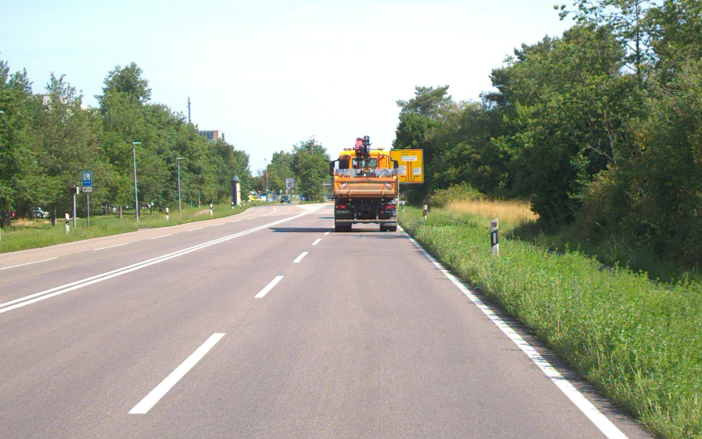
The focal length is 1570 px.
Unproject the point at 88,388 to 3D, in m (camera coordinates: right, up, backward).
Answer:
(-2.04, -1.31, -12.31)

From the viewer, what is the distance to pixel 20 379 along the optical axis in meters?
12.8

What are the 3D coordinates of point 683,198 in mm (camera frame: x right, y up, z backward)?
(6849, 424, -32247)

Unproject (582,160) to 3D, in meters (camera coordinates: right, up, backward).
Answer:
(7.48, 1.89, -50.75)

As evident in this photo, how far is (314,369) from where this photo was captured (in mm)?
13528

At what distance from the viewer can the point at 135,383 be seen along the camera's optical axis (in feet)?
41.0

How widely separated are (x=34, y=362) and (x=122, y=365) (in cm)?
80

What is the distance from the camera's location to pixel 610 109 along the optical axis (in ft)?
167

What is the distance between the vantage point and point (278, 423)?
34.2 feet

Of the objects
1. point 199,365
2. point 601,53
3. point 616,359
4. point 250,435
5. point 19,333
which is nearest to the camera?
point 250,435

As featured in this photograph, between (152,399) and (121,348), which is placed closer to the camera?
(152,399)

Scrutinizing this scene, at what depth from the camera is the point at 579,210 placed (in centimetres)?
5171

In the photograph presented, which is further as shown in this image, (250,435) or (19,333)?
(19,333)

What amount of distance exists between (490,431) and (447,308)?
1068 centimetres

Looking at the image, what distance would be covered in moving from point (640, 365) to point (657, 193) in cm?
2131

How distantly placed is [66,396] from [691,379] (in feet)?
15.0

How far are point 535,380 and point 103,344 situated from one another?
16.1ft

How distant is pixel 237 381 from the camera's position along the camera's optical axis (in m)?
12.7

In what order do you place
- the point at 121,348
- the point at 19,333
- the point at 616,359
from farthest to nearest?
the point at 19,333 → the point at 121,348 → the point at 616,359

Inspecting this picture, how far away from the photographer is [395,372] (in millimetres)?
13260

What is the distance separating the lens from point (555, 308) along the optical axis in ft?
56.0

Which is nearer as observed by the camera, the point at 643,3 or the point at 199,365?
the point at 199,365

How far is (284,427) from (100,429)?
3.86 feet
